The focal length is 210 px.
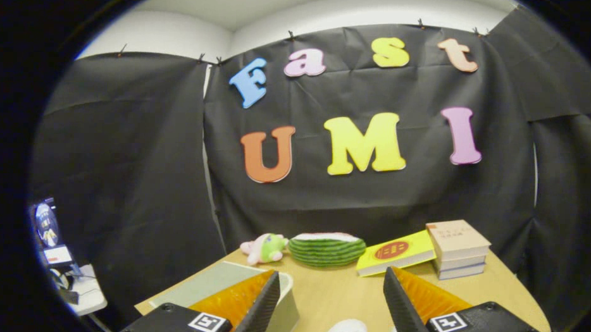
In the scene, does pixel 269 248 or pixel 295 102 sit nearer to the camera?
pixel 269 248

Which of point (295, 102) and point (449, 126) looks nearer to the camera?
point (449, 126)

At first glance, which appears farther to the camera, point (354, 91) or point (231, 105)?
point (231, 105)

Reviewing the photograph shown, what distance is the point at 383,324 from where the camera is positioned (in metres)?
0.311

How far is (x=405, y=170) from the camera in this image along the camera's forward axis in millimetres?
853

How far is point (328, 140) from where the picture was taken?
1.018 metres

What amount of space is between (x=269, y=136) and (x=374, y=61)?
0.750m

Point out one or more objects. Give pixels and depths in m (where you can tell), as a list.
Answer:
- yellow book (395, 253): 0.567 m
- watermelon-shaped cushion (327, 250): 0.661 m
- storage box (226, 283)
- wooden table (340, 295): 0.482 m
- small plush toy (264, 248): 0.780 m

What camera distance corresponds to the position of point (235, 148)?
4.162ft

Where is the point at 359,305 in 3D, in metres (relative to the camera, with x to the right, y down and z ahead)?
(0.156, 0.425, 0.413)

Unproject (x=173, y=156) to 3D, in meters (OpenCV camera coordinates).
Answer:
(-0.756, -0.097, 1.127)

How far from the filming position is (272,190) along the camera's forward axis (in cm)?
113.3

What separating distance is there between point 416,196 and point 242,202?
3.163 feet

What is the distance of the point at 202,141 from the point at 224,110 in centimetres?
27.5

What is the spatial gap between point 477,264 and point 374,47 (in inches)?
49.45

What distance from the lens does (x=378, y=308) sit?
37.9 cm

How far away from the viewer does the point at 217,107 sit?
1340 millimetres

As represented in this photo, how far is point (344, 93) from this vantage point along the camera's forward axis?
99.5 cm
